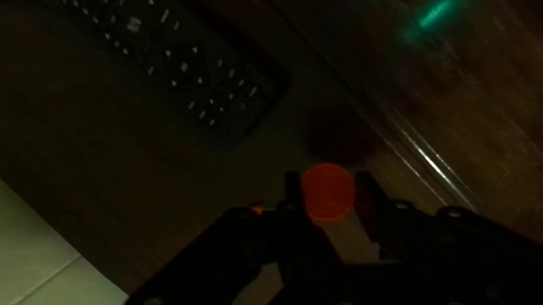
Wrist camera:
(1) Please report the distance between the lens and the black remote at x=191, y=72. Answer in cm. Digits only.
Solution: 17.6
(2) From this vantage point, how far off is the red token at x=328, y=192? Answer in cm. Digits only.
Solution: 17.2
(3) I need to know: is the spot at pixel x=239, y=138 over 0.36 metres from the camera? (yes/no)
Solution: no
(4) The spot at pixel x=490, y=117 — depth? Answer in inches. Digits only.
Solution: 8.3
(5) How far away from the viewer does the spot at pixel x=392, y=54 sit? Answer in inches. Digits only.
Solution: 7.9
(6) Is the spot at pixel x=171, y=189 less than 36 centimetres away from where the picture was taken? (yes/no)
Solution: yes
